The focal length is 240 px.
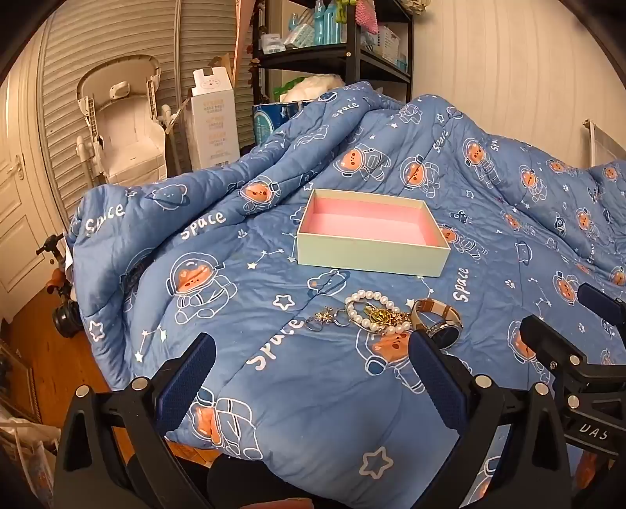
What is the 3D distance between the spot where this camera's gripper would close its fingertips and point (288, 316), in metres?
0.119

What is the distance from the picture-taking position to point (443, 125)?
0.430 meters

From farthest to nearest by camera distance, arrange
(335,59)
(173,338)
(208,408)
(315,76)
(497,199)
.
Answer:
(315,76) → (335,59) → (497,199) → (173,338) → (208,408)

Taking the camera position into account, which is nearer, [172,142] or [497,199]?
[497,199]

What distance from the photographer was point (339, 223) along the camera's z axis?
0.399 m

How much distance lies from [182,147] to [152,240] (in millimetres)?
1166

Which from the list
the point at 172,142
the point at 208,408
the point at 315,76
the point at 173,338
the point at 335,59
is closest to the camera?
the point at 208,408

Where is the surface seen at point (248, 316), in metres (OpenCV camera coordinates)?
(-0.065, 0.054, 0.236)

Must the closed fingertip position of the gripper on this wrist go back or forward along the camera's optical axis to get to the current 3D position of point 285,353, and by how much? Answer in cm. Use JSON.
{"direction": "forward", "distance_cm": 7.7}

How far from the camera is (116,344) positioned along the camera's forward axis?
0.225 m

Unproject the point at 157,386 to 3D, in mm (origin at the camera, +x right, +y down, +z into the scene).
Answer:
(-54, 43, 63)

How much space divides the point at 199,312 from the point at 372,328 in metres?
0.181

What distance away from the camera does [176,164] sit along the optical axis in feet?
3.528

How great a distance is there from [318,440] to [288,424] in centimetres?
2.6

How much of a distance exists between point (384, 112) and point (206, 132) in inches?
17.56

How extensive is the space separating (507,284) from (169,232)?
0.513m

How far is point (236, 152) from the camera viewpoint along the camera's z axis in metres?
0.590

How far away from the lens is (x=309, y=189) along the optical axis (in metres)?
0.449

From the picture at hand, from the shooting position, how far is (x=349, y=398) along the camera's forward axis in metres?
0.173

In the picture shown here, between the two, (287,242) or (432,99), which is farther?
(432,99)

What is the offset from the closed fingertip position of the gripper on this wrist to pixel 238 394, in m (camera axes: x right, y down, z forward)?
(-0.061, 0.074, 0.041)

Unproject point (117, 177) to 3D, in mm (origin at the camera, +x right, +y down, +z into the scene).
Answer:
(-882, -392, 765)

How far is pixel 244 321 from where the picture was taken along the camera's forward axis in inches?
9.14

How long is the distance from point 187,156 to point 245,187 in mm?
1071

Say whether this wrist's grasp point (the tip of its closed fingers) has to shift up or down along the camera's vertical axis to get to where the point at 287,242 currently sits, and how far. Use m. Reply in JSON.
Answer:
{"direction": "up", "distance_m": 0.066}

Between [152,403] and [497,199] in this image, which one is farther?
[497,199]

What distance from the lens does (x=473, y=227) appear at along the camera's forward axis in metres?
0.410
